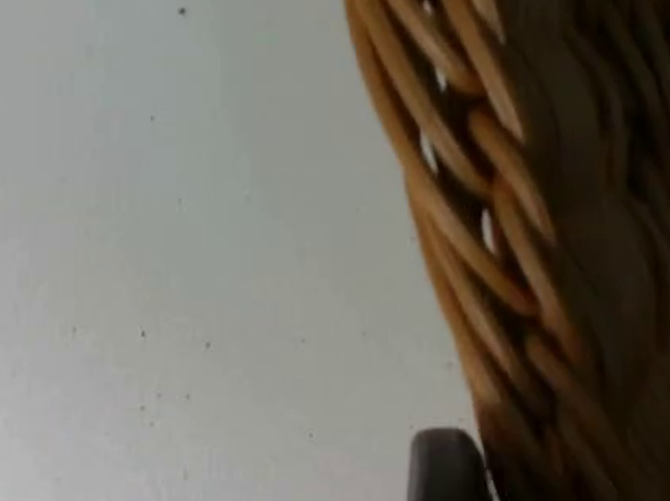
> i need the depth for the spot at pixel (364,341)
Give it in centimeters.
roughly 18 cm
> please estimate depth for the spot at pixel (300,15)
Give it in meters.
roughly 0.18 m
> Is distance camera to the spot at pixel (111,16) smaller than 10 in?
yes
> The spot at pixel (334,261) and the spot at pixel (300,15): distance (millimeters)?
roughly 45 mm
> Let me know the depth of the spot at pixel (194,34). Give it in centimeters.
roughly 18 cm
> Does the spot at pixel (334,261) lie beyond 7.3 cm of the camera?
yes
